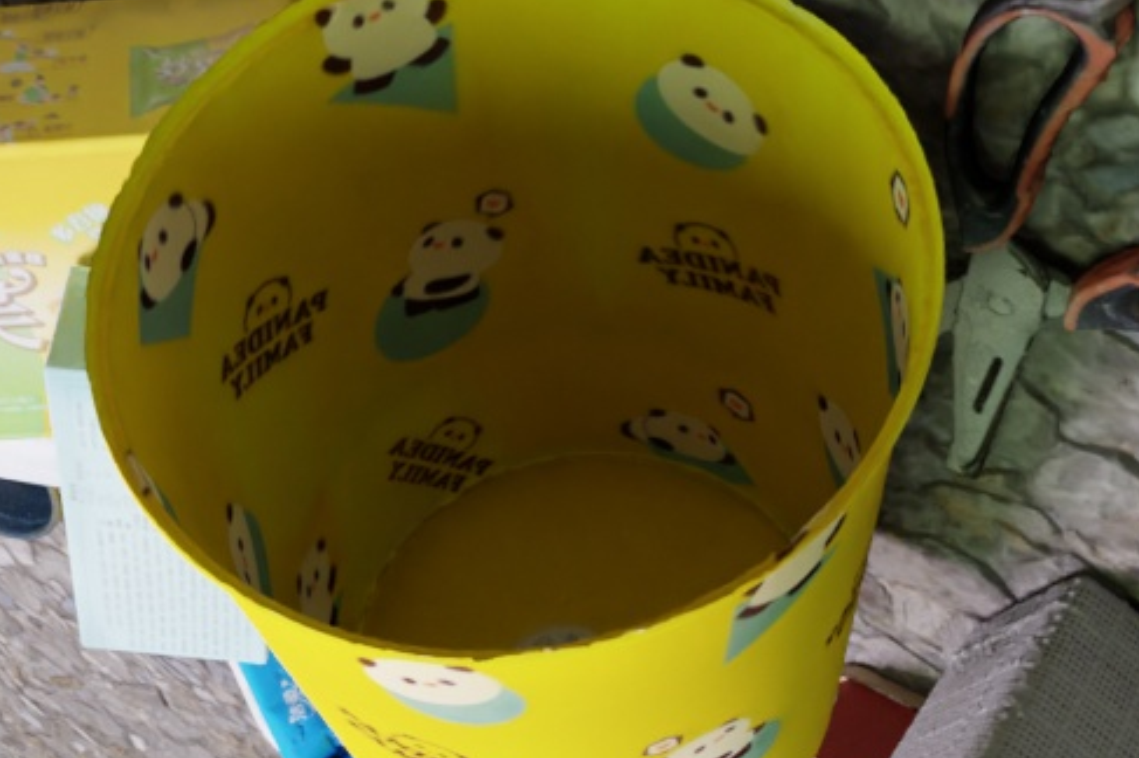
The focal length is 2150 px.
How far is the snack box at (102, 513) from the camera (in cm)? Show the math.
Edges: (72, 269), (257, 663)
Actual size ≈ 16.0 cm
Size in pixels = √((257 − 72)² + (663 − 269)²) = 435 px
Distance from the camera = focal length × actual size ÷ size in pixels = 2150 × 16.0 ÷ 435 = 79.1 cm
